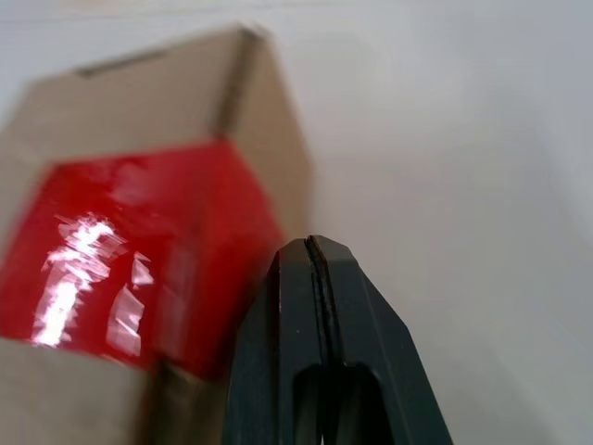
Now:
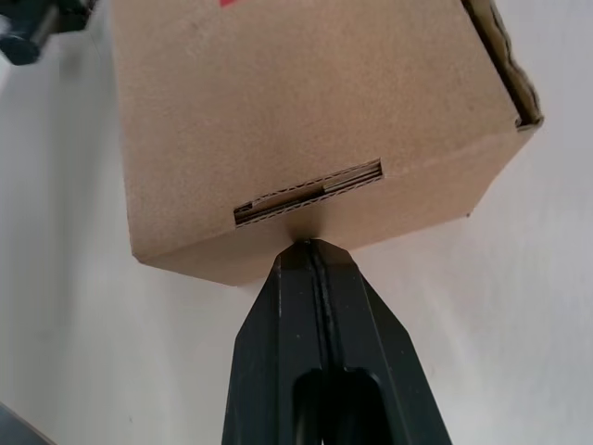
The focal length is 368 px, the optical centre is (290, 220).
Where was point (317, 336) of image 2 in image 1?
on the gripper
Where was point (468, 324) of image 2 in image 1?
out of view
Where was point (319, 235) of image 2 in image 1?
moved
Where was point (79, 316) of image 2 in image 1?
out of view
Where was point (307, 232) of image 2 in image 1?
moved
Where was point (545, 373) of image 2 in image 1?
out of view
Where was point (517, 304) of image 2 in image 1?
out of view
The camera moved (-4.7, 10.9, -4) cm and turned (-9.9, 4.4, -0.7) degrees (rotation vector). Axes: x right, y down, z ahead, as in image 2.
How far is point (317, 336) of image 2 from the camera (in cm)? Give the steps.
Match in image 1: it moves with the camera, so can't triangulate
Depth by eye ≈ 6.0 cm
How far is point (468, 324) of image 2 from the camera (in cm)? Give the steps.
Match in image 1: out of view, so can't triangulate
Depth by eye ≈ 11.9 cm
